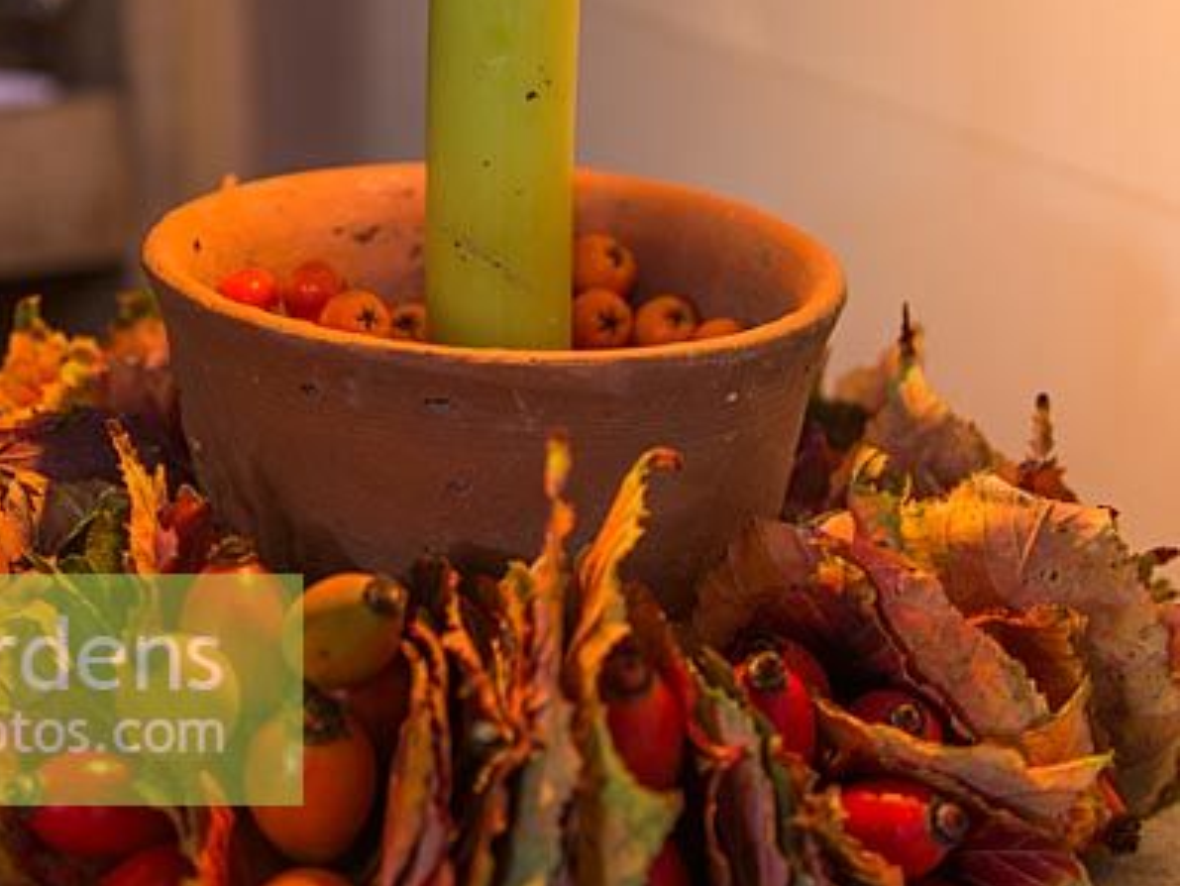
max dimension of the clay pot rim located at x=405, y=352 ... 11cm
